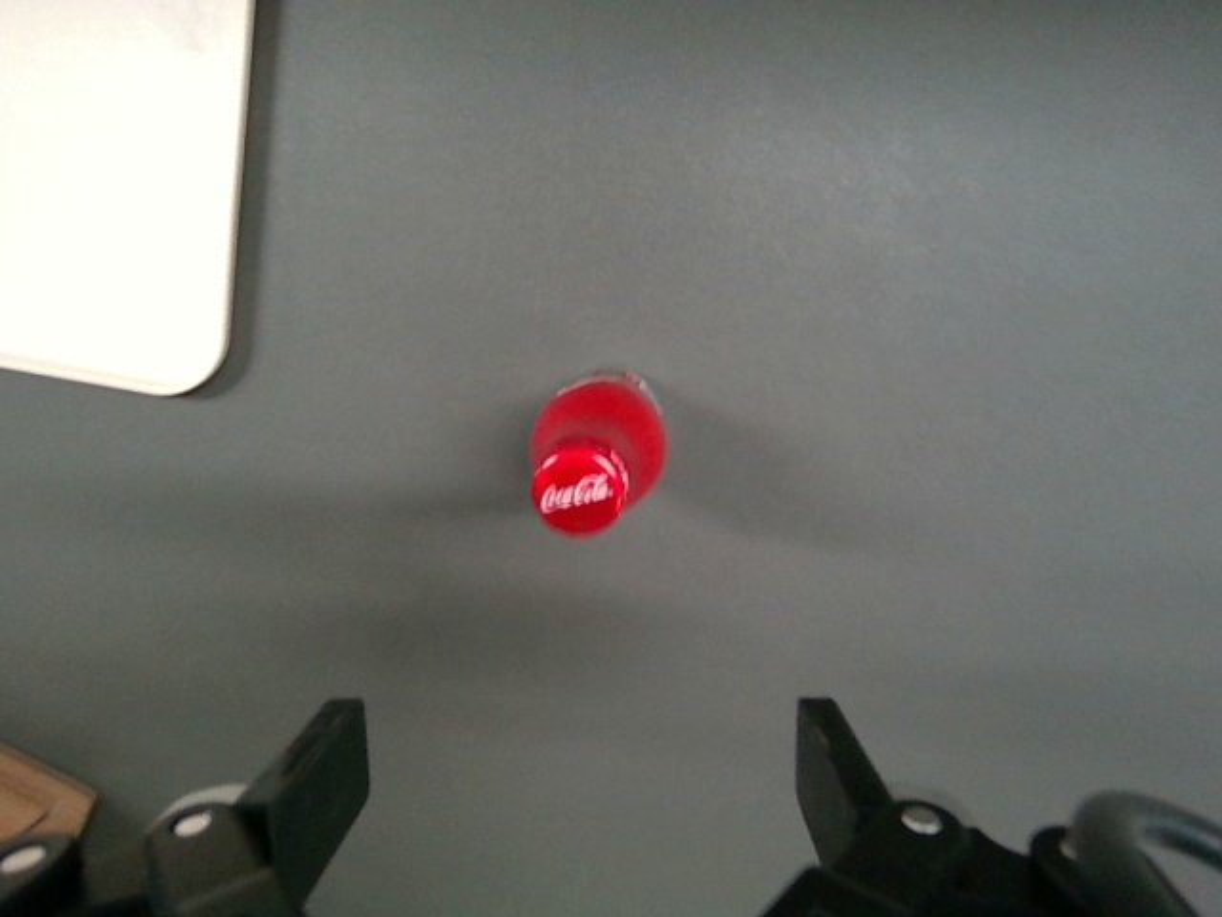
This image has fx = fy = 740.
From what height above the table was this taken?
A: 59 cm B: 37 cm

B

